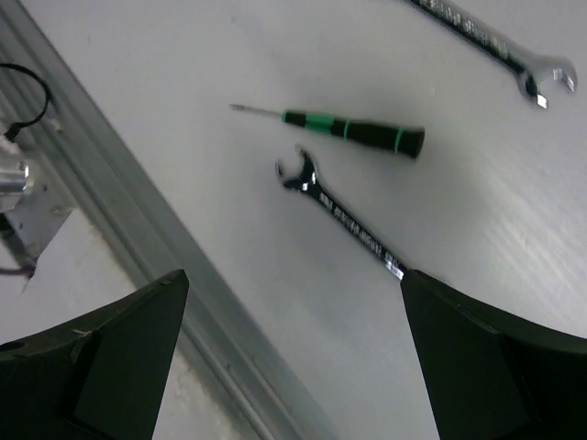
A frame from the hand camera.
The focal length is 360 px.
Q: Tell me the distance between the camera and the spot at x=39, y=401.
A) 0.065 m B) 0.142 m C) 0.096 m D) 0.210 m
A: A
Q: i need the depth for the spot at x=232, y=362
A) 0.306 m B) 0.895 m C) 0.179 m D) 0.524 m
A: A
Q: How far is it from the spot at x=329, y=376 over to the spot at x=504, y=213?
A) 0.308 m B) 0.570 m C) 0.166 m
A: C
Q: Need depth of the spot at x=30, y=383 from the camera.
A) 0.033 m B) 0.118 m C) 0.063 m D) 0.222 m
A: C
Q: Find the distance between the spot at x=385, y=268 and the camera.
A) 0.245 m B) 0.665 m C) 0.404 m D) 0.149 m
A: A
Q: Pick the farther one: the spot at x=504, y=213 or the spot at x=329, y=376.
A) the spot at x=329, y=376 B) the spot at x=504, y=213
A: A
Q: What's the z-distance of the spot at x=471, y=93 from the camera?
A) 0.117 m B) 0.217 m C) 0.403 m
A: B
